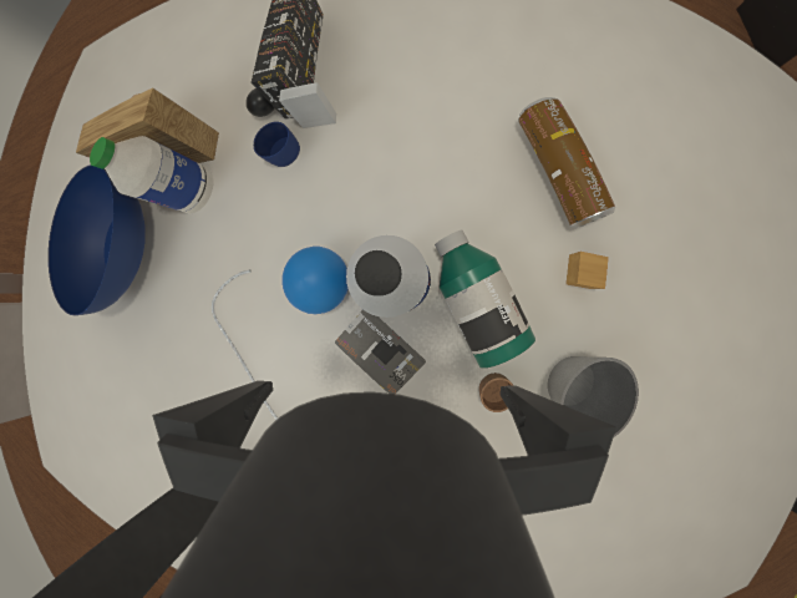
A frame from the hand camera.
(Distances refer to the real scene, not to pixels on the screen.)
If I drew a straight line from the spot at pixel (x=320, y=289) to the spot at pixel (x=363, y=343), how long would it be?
8.6 centimeters.

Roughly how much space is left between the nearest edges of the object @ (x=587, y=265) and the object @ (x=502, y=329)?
6.2 centimeters.

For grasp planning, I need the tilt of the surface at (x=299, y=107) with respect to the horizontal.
90°.

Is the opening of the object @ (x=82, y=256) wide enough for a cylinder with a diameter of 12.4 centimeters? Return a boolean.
True

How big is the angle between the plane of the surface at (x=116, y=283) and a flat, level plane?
81°.

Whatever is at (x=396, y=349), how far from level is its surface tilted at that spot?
0°.

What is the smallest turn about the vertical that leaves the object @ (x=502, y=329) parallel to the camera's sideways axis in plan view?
62°.

